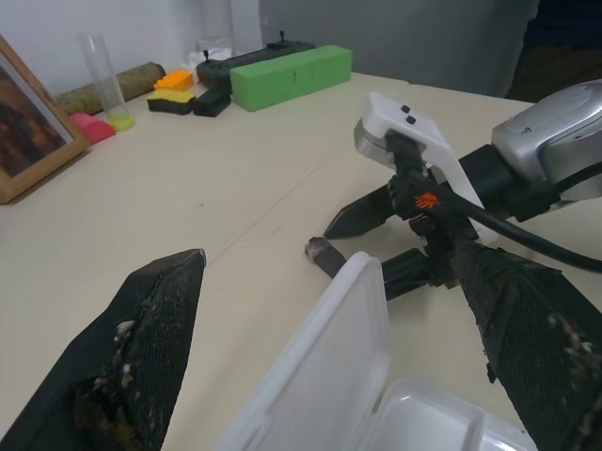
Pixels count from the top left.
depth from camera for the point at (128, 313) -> Approximately 6.5 cm
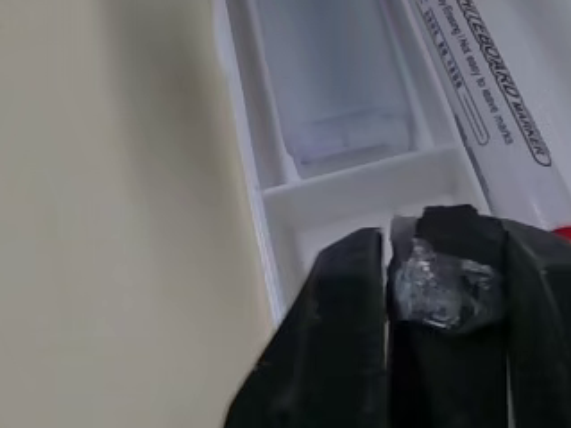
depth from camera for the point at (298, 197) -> Approximately 14.1 cm
